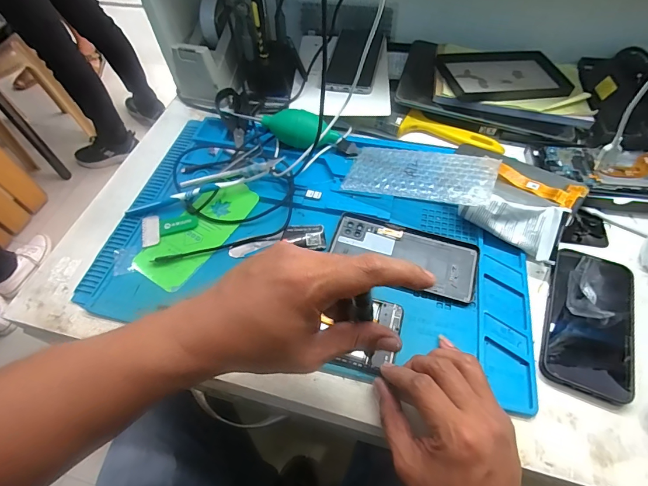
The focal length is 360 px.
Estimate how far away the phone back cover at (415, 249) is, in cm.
41.0
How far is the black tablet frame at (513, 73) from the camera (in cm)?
52.3
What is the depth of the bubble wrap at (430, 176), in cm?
44.1
